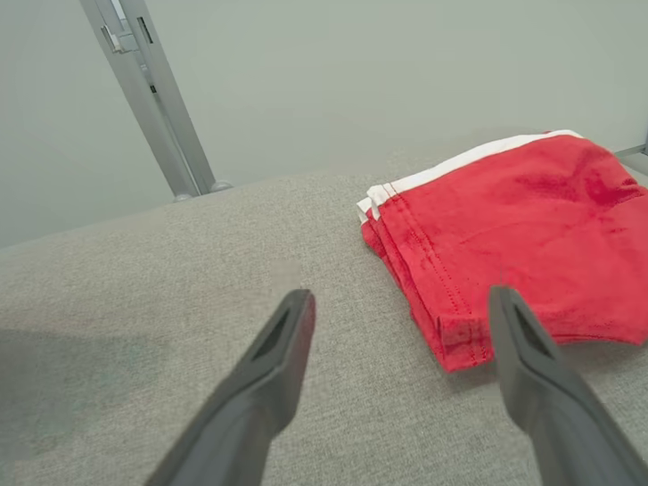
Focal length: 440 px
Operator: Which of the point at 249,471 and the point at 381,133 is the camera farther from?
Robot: the point at 381,133
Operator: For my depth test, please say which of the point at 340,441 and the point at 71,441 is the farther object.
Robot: the point at 71,441
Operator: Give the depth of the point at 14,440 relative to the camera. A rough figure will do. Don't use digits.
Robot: twenty-three centimetres
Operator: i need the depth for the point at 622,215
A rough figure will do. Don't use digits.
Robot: twenty-two centimetres
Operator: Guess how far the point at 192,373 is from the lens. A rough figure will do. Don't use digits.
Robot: twenty-three centimetres
